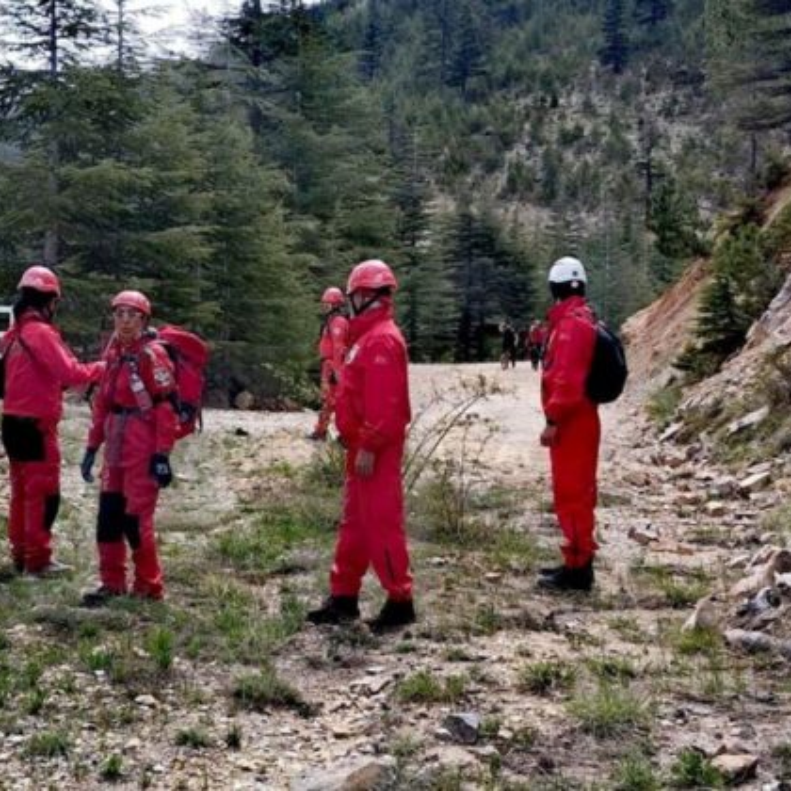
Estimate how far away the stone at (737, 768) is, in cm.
387.1
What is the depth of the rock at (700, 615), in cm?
569.9
